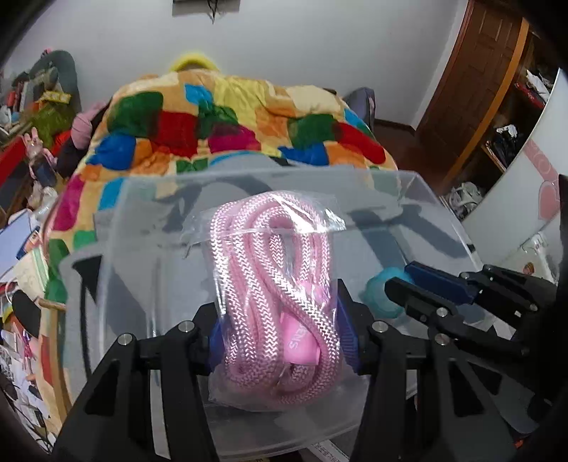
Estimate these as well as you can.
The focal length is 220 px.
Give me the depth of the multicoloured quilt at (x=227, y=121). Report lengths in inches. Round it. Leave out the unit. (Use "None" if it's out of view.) 22
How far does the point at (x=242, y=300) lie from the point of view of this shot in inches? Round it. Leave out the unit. 4
